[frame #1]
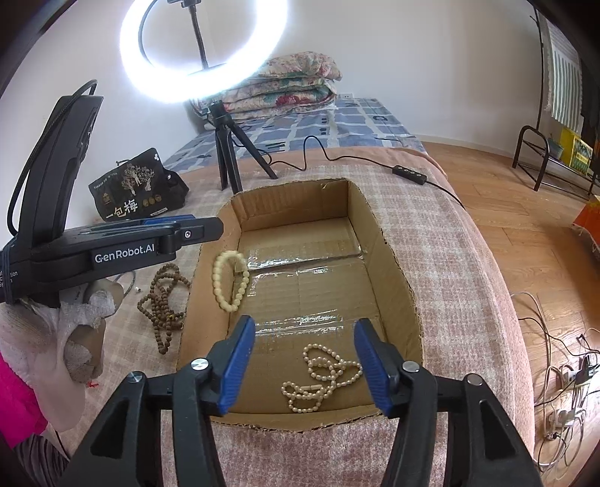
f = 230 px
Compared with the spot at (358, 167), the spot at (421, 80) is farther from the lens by 22.9 inches.
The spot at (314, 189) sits 11.4 inches from the camera.
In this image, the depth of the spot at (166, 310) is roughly 9.6 inches.
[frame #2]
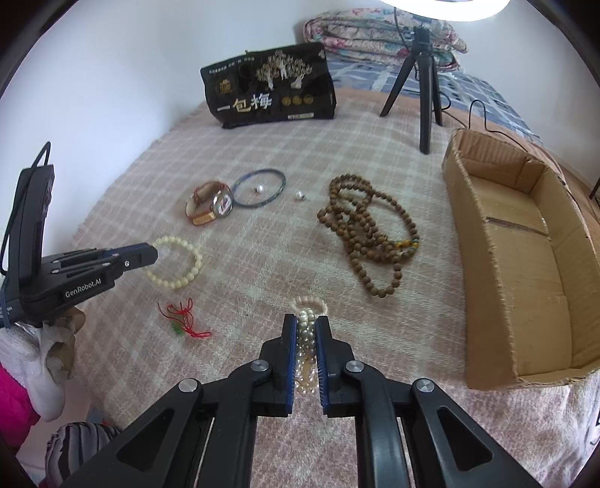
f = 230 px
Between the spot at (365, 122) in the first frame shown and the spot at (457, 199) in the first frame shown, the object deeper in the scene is the spot at (365, 122) in the first frame shown.
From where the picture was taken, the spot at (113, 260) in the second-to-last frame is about 3.1 inches away.
